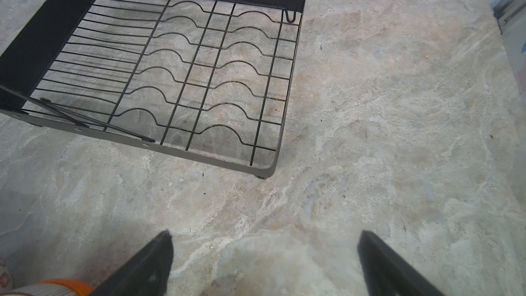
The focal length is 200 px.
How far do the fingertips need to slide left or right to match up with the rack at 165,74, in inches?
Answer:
left 6.4 in
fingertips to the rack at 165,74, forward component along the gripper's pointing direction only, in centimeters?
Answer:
27.1 cm
